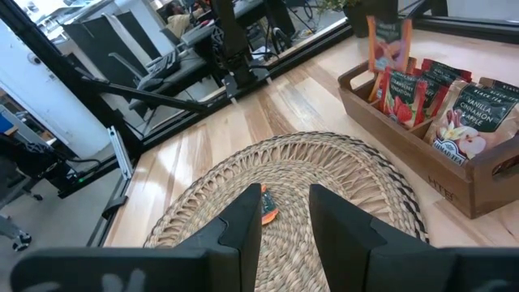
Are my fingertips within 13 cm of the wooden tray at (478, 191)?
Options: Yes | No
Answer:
No
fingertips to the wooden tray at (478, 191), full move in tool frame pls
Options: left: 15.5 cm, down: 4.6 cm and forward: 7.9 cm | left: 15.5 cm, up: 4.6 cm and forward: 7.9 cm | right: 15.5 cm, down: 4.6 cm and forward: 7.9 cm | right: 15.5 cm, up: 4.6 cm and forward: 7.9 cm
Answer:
right: 15.5 cm, down: 4.6 cm and forward: 7.9 cm
